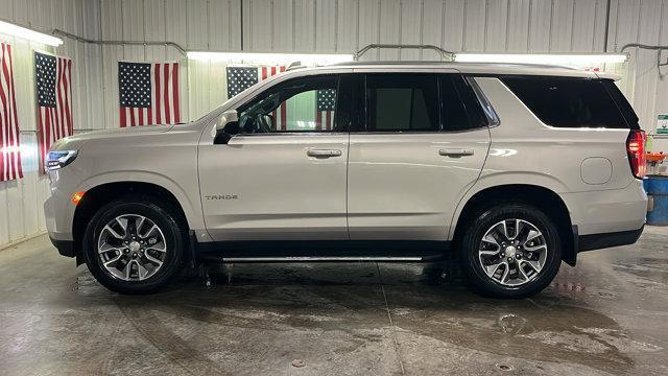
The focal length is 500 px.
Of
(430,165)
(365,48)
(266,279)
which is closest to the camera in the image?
(430,165)

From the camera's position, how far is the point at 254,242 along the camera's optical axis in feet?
13.6

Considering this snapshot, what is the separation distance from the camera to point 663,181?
8.10m

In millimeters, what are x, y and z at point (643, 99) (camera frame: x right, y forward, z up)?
(5426, 8852, 1546)

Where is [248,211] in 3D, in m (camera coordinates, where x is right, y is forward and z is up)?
(-0.68, 4.05, -0.19)

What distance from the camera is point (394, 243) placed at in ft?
13.7

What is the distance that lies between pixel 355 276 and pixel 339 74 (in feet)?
6.50

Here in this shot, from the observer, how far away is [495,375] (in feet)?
9.70

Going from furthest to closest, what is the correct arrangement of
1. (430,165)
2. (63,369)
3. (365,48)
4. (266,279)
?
(365,48) > (266,279) > (430,165) > (63,369)

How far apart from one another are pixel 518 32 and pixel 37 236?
26.6 feet

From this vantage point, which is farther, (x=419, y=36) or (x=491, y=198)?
(x=419, y=36)

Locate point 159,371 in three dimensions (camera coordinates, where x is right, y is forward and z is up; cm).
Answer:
(-103, 299, -108)

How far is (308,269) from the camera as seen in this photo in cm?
519

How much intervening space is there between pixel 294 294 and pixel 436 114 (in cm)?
195

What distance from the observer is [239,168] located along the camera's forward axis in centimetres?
400

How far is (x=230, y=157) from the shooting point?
4012mm

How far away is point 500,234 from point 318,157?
5.37ft

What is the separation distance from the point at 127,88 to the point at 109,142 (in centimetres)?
493

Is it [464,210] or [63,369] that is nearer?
[63,369]

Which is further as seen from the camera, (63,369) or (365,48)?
(365,48)

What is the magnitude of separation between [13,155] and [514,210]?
19.3 feet

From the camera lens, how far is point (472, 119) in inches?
161

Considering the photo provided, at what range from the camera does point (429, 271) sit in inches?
203
